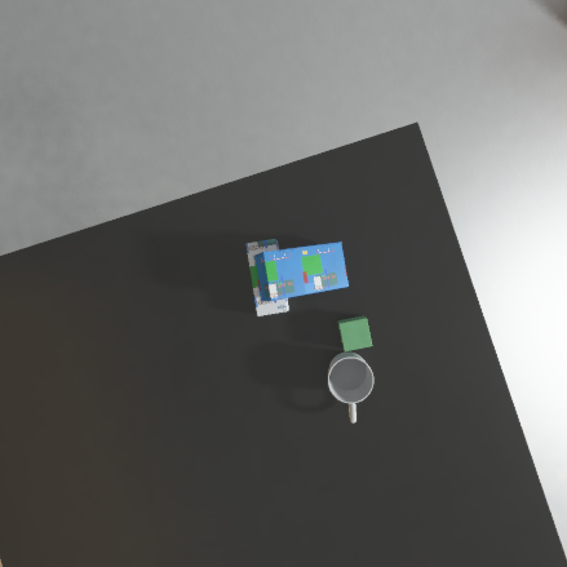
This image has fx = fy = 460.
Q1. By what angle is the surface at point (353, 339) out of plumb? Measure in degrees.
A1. 90 degrees

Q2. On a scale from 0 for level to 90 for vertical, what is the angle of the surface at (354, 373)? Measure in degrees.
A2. 0 degrees

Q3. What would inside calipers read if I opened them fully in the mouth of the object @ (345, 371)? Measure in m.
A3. 0.070 m

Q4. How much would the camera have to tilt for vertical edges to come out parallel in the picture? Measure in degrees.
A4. 86 degrees

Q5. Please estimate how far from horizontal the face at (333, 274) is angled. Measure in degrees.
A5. 27 degrees

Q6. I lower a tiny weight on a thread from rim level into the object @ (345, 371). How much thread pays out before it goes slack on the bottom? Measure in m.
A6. 0.069 m

